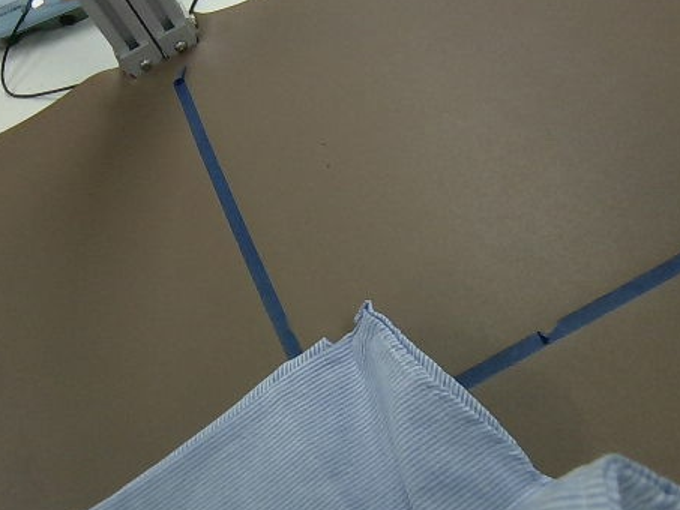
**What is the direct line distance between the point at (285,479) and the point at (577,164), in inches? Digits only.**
9.9

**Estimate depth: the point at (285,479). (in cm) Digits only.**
36.5

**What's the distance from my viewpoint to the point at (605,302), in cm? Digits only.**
36.7

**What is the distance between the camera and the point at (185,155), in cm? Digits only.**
53.0

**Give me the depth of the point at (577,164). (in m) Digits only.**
0.419

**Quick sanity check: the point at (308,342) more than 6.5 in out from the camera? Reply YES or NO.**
YES

